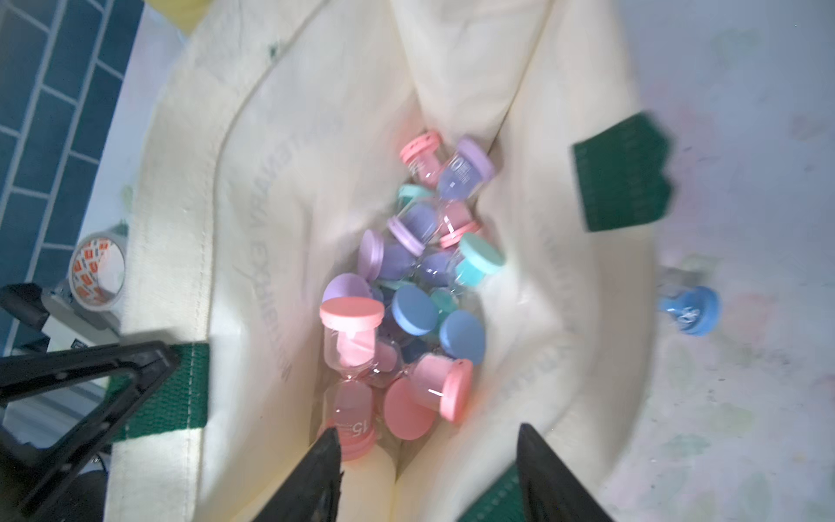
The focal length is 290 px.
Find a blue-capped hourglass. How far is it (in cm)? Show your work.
Position in the image: (689, 311)
Opposite edges: (685, 289), (701, 335)
Span in the image = √((701 − 685)² + (335 − 289)²) = 49 px
True span ≈ 4.3 cm
Depth = focal length × true span ÷ span in the image = 290 × 4.3 ÷ 49 = 25.4 cm
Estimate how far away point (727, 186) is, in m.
0.290
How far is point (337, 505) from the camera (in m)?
0.092
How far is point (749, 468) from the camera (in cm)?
27.8
